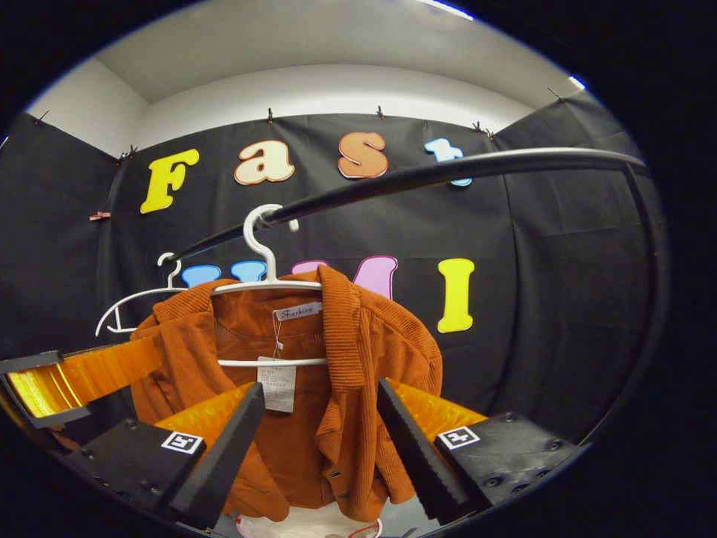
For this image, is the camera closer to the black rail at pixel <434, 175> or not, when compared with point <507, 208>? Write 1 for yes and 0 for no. 1
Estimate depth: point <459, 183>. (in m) It's roughly 0.888 m from the lens.
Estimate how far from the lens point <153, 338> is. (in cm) About 16.9 cm from the camera.
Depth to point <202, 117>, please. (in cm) 100.7 cm, roughly.
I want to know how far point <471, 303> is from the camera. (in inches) It's 32.5 in away.
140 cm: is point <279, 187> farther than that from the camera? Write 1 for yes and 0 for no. 0
